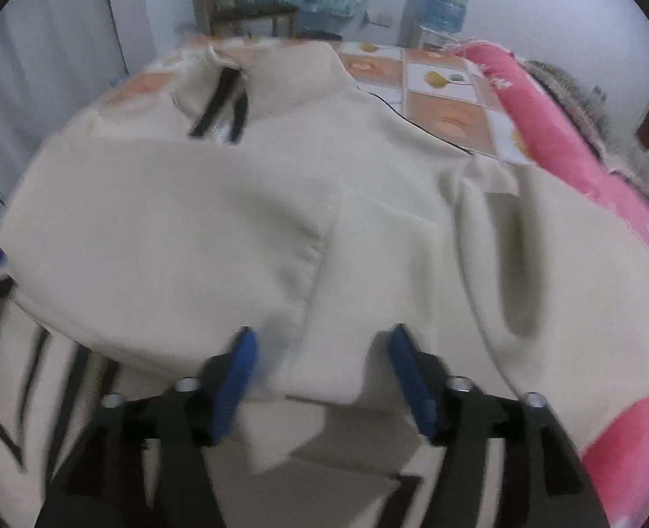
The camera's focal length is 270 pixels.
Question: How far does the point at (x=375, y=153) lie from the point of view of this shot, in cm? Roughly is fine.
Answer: 19 cm

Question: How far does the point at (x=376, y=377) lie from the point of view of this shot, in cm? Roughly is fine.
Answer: 11 cm

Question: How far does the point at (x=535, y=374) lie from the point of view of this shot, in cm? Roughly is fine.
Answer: 10 cm

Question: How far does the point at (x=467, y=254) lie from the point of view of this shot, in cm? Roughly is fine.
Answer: 15 cm

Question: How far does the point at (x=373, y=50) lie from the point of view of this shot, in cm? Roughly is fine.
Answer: 32 cm

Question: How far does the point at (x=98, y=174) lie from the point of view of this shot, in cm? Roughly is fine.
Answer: 17 cm

